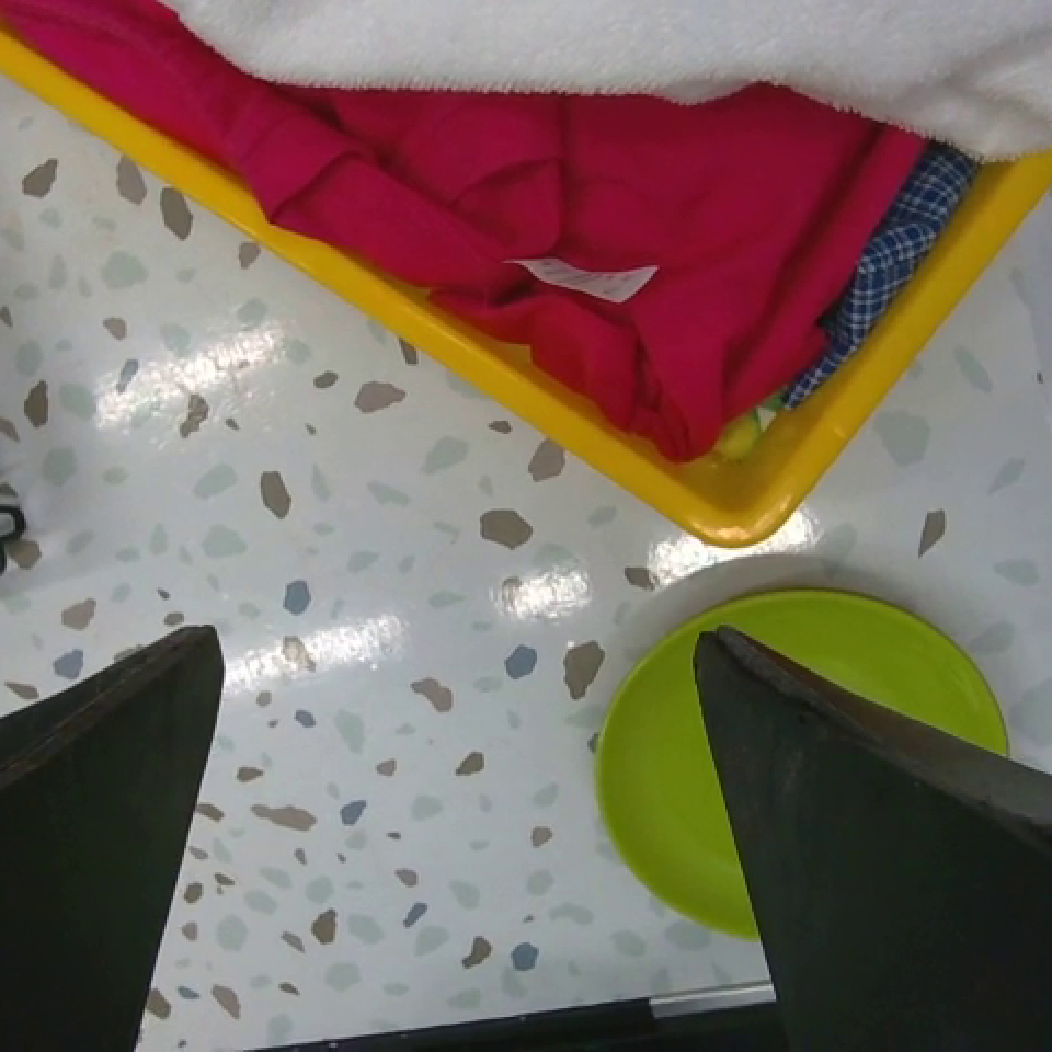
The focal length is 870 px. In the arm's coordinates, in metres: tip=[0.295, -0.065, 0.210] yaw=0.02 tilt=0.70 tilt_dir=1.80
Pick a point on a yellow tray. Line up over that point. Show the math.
Yellow tray: at (730, 502)
Going straight down, the gripper lands at: (548, 487)
Error right in the picture ≈ 0.063 m
Error up in the picture ≈ 0.005 m
Picture right, in the arm's axes = (cos(yaw), sin(yaw)) = (cos(0.02), sin(0.02)) = (1.000, 0.020)
Picture up, in the arm's axes = (-sin(yaw), cos(yaw)) = (-0.020, 1.000)
Move = error right * picture right + error up * picture up = 0.063 * (1.000, 0.020) + 0.005 * (-0.020, 1.000) = (0.063, 0.006) m
New position = tip + move = (0.295, -0.065) + (0.063, 0.006) = (0.358, -0.059) m
Length of the move = sqrt(0.063^2 + 0.006^2) = 0.063 m
Lined up to begin with (within 0.02 m)? 0.063 >= 0.02, so no
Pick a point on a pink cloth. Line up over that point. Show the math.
Pink cloth: at (755, 196)
Going straight down, the gripper lands at: (548, 487)
Error right in the picture ≈ 0.064 m
Error up in the picture ≈ 0.097 m
Picture right, in the arm's axes = (cos(yaw), sin(yaw)) = (cos(0.02), sin(0.02)) = (1.000, 0.020)
Picture up, in the arm's axes = (-sin(yaw), cos(yaw)) = (-0.020, 1.000)
Move = error right * picture right + error up * picture up = 0.064 * (1.000, 0.020) + 0.097 * (-0.020, 1.000) = (0.062, 0.098) m
New position = tip + move = (0.295, -0.065) + (0.062, 0.098) = (0.357, 0.033) m
Length of the move = sqrt(0.062^2 + 0.098^2) = 0.116 m
Lined up to begin with (within 0.02 m)? 0.116 >= 0.02, so no
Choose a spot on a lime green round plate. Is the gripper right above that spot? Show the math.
Lime green round plate: at (656, 776)
Going straight down, the gripper lands at: (548, 487)
Error right in the picture ≈ 0.046 m
Error up in the picture ≈ -0.115 m
Picture right, in the arm's axes = (cos(yaw), sin(yaw)) = (cos(0.02), sin(0.02)) = (1.000, 0.020)
Picture up, in the arm's axes = (-sin(yaw), cos(yaw)) = (-0.020, 1.000)
Move = error right * picture right + error up * picture up = 0.046 * (1.000, 0.020) + (-0.115) * (-0.020, 1.000) = (0.048, -0.114) m
New position = tip + move = (0.295, -0.065) + (0.048, -0.114) = (0.343, -0.179) m
Length of the move = sqrt(0.048^2 + (-0.114)^2) = 0.124 m
Lined up (within 0.02 m)? 0.124 >= 0.02, so no
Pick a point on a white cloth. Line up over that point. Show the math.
White cloth: at (998, 77)
Going straight down, the gripper lands at: (548, 487)
Error right in the picture ≈ 0.119 m
Error up in the picture ≈ 0.120 m
Picture right, in the arm's axes = (cos(yaw), sin(yaw)) = (cos(0.02), sin(0.02)) = (1.000, 0.020)
Picture up, in the arm's axes = (-sin(yaw), cos(yaw)) = (-0.020, 1.000)
Move = error right * picture right + error up * picture up = 0.119 * (1.000, 0.020) + 0.120 * (-0.020, 1.000) = (0.117, 0.122) m
New position = tip + move = (0.295, -0.065) + (0.117, 0.122) = (0.412, 0.057) m
Length of the move = sqrt(0.117^2 + 0.122^2) = 0.169 m
Lined up to begin with (within 0.02 m)? 0.169 >= 0.02, so no
